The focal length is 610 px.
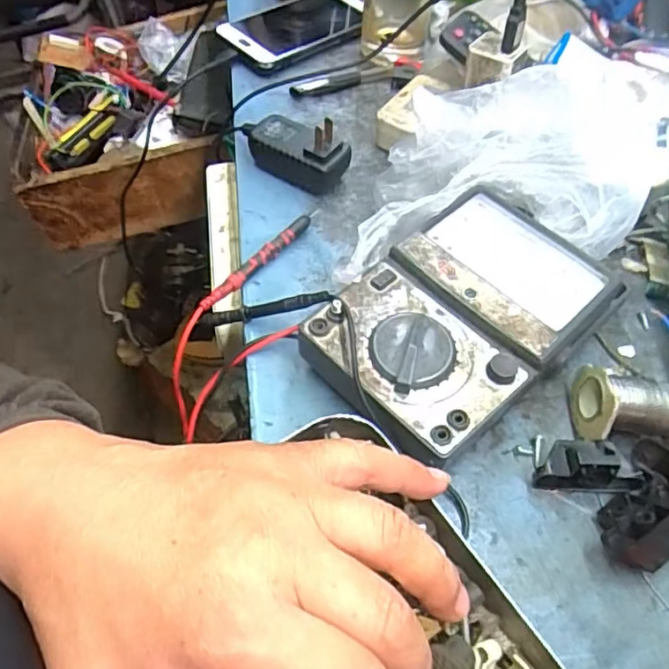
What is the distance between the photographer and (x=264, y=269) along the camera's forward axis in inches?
16.23

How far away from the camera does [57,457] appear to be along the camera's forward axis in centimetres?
23.0

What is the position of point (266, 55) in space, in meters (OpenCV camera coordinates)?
(-0.061, -0.250, 0.546)

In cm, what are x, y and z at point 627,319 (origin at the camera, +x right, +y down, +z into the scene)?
(19.5, -1.0, 40.2)

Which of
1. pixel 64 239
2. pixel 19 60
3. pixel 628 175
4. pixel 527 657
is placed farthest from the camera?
pixel 19 60

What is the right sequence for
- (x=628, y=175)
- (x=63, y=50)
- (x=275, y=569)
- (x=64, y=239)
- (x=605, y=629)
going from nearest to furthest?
(x=275, y=569)
(x=605, y=629)
(x=628, y=175)
(x=64, y=239)
(x=63, y=50)

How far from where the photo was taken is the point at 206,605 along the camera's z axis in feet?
0.587

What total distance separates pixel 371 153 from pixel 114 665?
0.411 meters

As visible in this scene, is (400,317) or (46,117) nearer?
(400,317)

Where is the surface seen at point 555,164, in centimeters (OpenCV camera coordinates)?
(12.7, -9.7, 34.6)

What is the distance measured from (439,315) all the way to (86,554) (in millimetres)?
222

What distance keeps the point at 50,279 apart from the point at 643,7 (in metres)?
1.456

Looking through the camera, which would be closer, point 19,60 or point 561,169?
point 561,169

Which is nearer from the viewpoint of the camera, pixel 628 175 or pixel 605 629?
pixel 605 629

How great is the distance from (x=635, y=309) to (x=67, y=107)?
0.712m

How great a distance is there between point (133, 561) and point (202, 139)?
54.8 centimetres

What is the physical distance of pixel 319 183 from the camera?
0.452 m

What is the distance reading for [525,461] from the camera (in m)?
0.341

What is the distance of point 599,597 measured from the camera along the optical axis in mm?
300

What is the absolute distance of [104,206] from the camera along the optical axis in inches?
27.02

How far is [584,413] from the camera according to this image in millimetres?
342

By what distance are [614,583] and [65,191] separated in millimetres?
632

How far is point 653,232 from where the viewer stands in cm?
42.9
